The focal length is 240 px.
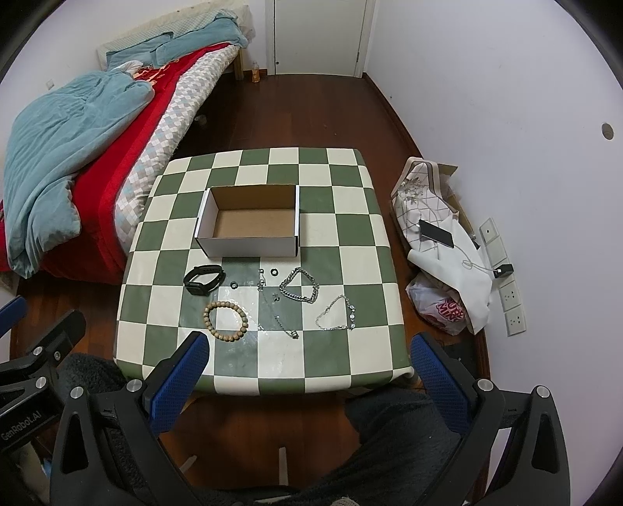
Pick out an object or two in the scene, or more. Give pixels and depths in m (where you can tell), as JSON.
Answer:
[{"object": "thin necklace", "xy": [278, 317]}, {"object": "empty box", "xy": [251, 222], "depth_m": 0.482}]

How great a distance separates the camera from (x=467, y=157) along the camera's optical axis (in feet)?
2.643

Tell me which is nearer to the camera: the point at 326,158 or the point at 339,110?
the point at 326,158

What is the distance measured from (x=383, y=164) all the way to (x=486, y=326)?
1.008 m

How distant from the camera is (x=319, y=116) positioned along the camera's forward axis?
1.437 metres

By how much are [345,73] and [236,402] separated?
2710mm

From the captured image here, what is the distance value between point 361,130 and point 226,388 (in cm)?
158.6

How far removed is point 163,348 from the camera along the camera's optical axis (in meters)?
0.361

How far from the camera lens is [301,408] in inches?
28.07

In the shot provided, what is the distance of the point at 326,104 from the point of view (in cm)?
153.3

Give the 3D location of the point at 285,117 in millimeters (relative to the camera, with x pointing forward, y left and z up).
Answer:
(1416, 164, 1007)

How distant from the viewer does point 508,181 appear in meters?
0.599

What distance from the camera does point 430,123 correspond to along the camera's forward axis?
1036 mm

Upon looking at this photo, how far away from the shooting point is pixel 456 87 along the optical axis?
28.59 inches

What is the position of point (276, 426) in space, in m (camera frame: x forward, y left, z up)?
(0.679, 0.114, -0.549)

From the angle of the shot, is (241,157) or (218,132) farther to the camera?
(218,132)

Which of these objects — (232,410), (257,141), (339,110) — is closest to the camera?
(232,410)

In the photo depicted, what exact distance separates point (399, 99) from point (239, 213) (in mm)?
1546
